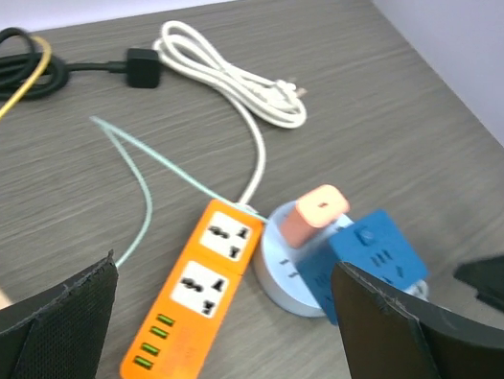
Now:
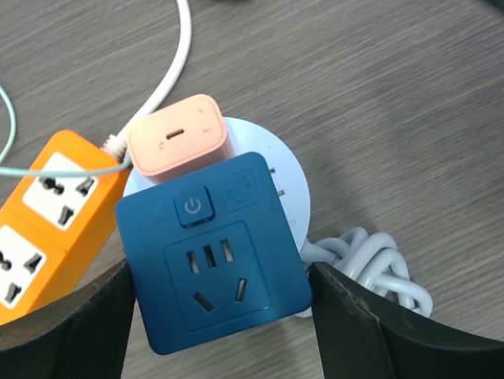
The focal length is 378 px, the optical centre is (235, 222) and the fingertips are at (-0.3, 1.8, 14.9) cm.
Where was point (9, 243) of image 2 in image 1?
[197, 272]
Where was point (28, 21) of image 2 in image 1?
[141, 125]
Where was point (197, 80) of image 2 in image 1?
[272, 172]
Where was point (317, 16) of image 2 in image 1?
[327, 144]
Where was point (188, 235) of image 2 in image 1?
[368, 249]
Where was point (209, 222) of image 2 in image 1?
[376, 242]
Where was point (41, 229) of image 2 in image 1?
[219, 261]
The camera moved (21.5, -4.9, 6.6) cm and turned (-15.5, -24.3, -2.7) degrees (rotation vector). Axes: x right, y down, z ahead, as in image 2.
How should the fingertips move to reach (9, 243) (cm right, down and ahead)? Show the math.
In image 1: (197, 272)
Lens distortion: small
Corrected for the turn = (197, 272) rotated by (15.5, 24.3, 2.7) degrees = (363, 170)
Shift in x = 363 − 9 = 354 px
Pixels from centre = 363 − 235 = 128 px
Depth = (focal length × move right − pixels from centre × move ahead) ÷ shift = (378 × 21.5 − 128 × 6.6) ÷ 354 = (8127 − 844.8) ÷ 354 = 7282.2 ÷ 354 = 20.6 cm
Right of the camera ≈ -12.5 cm
Down from the camera ≈ 1.1 cm
From the fingertips = (right, down, depth) − fingertips = (-12.5, 1.1, 20.6) − (-0.3, 1.8, 14.9) = (-12.2, -0.7, 5.7) cm
Between the fingers? no
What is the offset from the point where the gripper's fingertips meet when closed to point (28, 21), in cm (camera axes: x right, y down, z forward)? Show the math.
In image 1: (141, 125)
Lens distortion: small
Corrected for the turn = (141, 125) rotated by (15.5, 24.3, 2.7) degrees = (311, 4)
Shift in x = 311 − 28 = 283 px
Pixels from centre = 311 − 235 = 76 px
Depth = (focal length × move right − pixels from centre × move ahead) ÷ shift = (378 × 21.5 − 76 × 6.6) ÷ 283 = (8127 − 501.6) ÷ 283 = 7625.4 ÷ 283 = 26.9 cm
Right of the camera ≈ -15.0 cm
Down from the camera ≈ -14.5 cm
From the fingertips = (right, down, depth) − fingertips = (-15.0, -14.5, 26.9) − (-0.3, 1.8, 14.9) = (-14.7, -16.3, 12.0) cm
Between the fingers? no
